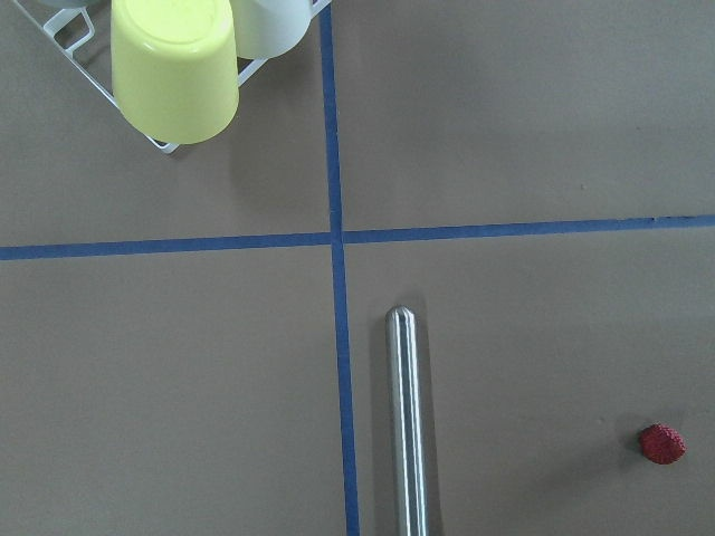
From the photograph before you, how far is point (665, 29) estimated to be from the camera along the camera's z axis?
0.443 metres

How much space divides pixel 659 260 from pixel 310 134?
30.7 cm

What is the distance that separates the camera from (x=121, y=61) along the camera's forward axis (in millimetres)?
278

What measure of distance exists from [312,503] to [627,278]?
1.020 ft

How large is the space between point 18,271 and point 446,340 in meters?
0.332

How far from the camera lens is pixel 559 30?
1.430 ft

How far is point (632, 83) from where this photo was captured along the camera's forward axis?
0.438 m

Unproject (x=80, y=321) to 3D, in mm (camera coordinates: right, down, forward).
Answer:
(-209, 38, 393)

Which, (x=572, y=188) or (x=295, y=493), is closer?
(x=295, y=493)

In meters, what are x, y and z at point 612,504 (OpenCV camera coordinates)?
(0.205, 0.188, 0.417)

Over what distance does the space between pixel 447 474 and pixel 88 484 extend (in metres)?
0.272

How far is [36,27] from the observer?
40.2cm

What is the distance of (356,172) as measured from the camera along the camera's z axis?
41.6 cm

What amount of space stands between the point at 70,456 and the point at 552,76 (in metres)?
0.484

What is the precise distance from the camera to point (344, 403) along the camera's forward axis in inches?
15.93

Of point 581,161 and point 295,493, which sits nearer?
point 295,493

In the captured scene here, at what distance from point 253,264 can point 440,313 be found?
0.153 m

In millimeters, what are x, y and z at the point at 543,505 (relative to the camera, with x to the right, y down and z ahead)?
(147, 186, 413)

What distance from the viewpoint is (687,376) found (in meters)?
0.428

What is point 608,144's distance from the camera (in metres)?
0.434

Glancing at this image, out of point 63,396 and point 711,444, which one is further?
point 711,444
